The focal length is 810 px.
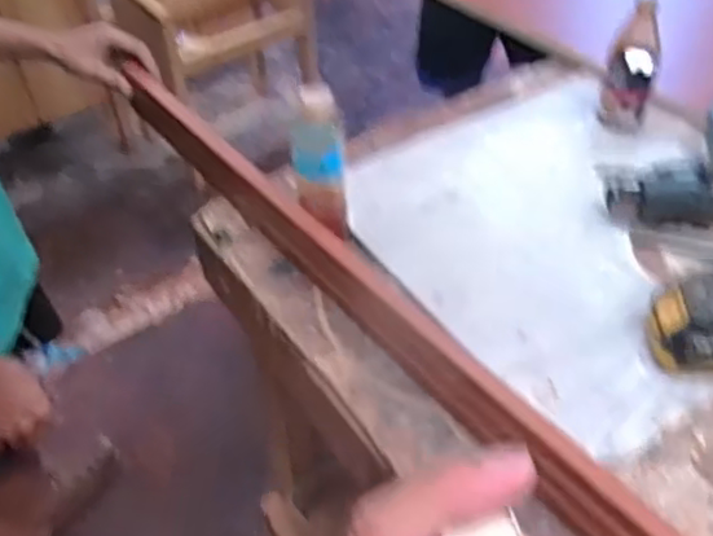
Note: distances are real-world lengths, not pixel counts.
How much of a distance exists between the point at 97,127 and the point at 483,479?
101.09 inches

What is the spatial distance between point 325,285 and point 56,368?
4.262 feet

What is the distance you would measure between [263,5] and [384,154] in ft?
5.286

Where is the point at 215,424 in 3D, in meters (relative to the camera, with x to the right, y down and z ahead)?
(-0.338, 0.374, 1.945)

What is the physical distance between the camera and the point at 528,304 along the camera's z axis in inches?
32.90

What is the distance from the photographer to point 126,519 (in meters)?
1.695

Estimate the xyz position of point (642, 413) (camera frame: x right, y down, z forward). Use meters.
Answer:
(0.259, 0.132, 0.733)

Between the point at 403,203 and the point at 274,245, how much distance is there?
6.38 inches

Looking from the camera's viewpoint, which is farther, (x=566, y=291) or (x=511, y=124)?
(x=511, y=124)

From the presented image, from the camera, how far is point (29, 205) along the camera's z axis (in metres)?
2.236

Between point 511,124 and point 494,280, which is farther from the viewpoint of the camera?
point 511,124

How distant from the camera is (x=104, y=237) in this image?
228.4 cm

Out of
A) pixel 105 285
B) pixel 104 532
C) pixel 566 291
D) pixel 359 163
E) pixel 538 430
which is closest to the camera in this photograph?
pixel 538 430

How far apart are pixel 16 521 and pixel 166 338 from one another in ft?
3.076

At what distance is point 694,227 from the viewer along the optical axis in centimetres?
90.8

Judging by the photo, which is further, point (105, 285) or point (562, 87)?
point (105, 285)

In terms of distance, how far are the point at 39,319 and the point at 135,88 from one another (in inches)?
13.48

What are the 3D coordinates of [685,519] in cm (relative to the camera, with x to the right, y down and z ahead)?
(27.2, 20.8, 66.8)

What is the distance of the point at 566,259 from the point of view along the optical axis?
34.35 inches

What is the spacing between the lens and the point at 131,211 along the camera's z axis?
7.796 feet

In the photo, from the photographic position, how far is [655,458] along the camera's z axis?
2.315ft

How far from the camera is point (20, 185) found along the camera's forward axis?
229.7 cm

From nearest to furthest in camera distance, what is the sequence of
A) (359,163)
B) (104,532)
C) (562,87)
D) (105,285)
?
(359,163)
(562,87)
(104,532)
(105,285)
